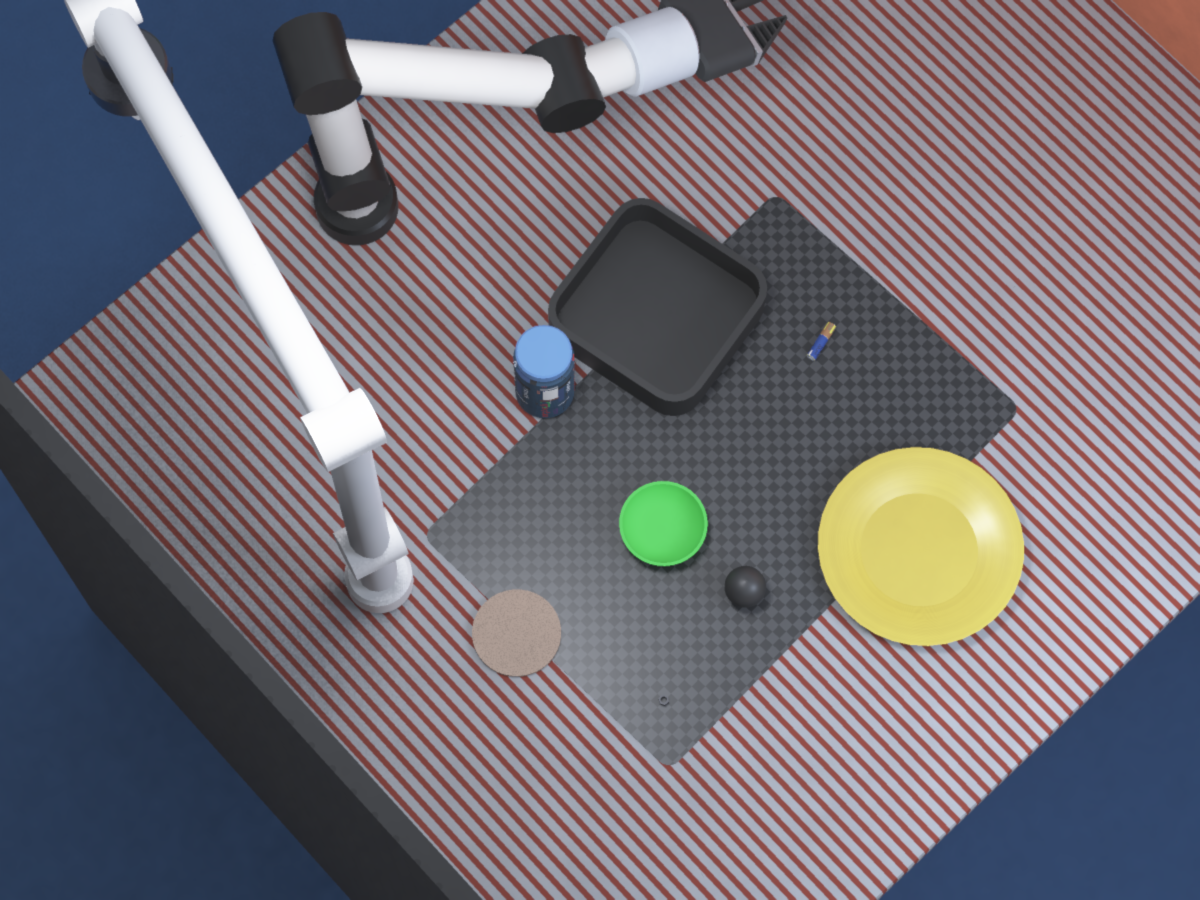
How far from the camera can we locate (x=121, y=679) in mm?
3689

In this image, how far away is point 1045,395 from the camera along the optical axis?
2.95 m

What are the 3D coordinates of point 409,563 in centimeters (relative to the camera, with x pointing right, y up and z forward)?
(-19.4, -11.6, 285.6)

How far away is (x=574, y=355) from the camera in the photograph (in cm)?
295.4

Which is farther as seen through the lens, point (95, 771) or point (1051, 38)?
point (95, 771)

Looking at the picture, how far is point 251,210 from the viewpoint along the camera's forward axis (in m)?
3.01

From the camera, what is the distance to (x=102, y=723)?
12.042 feet

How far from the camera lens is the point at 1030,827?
11.938ft

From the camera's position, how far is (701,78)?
2.82 meters

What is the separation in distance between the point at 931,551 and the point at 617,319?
412 mm

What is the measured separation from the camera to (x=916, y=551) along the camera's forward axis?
2.89 metres

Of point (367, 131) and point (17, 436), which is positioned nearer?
point (17, 436)

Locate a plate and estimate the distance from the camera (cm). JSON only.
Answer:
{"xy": [921, 546], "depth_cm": 289.4}

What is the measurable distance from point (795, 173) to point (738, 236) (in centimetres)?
9.7

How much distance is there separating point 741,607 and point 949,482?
0.26 m

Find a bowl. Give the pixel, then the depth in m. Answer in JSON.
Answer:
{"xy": [663, 523], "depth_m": 2.900}

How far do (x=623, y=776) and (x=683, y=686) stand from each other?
111 millimetres

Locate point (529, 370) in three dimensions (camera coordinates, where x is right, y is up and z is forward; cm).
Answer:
(-7.1, 8.0, 282.0)

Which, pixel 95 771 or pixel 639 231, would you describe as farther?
pixel 95 771
